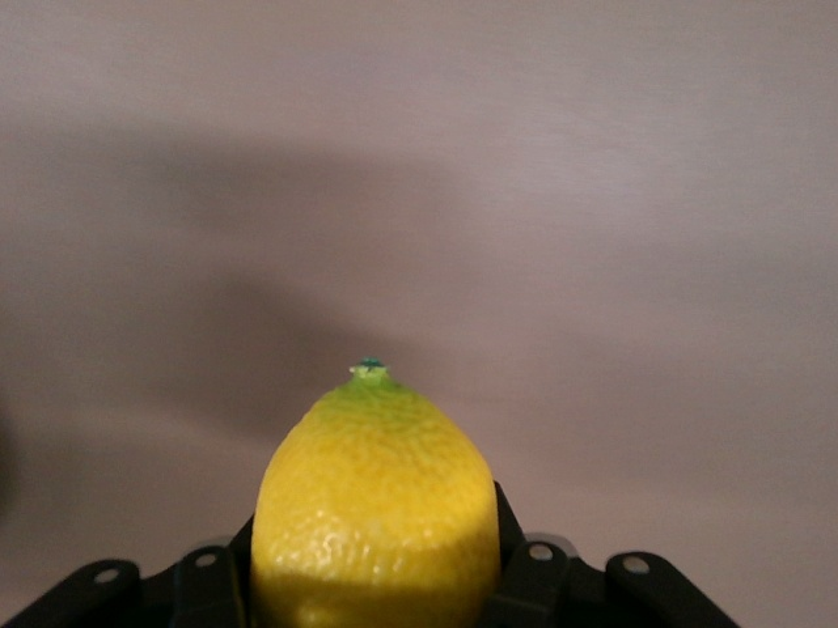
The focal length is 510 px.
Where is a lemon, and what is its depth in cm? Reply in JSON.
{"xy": [376, 516], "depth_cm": 10.3}
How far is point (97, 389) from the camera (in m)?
0.262
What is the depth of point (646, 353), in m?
0.259
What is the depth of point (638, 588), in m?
0.098
